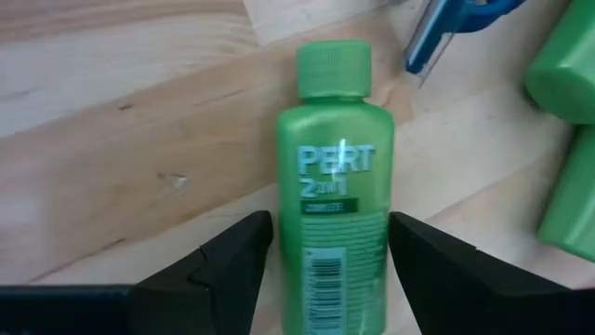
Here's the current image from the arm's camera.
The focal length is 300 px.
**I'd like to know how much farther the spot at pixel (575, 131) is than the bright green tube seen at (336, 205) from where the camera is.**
2.1 inches

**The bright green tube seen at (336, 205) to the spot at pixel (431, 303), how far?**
1.4 inches

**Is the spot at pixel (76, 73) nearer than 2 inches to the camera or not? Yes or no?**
no

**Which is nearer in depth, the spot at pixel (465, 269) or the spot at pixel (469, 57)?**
the spot at pixel (465, 269)

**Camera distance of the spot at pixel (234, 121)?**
3.5 inches

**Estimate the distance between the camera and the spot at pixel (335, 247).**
3.3 inches

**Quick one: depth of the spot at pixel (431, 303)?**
3.1 inches

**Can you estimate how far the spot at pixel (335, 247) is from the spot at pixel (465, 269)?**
1.3 inches

